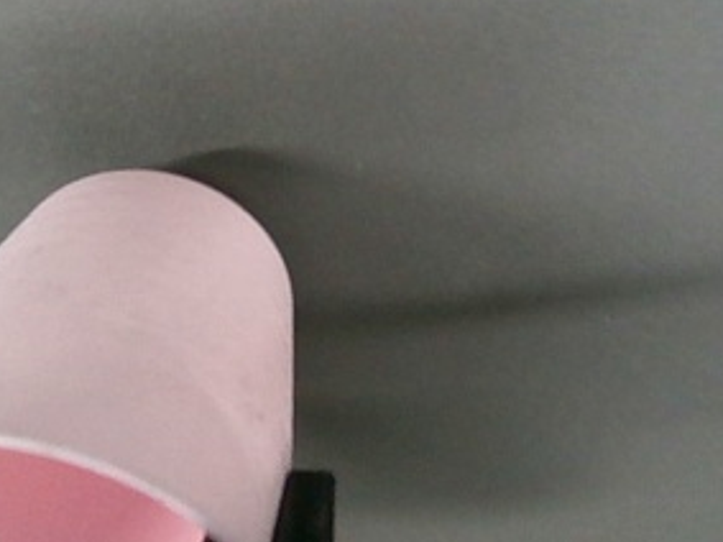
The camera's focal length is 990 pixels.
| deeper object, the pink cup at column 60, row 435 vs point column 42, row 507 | point column 42, row 507 |
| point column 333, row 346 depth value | 21 cm |
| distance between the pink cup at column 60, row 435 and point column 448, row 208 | 11 cm |
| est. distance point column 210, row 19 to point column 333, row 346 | 7 cm |
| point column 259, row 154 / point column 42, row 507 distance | 8 cm |
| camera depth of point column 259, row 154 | 20 cm |
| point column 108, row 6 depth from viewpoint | 19 cm |
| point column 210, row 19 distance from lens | 19 cm |
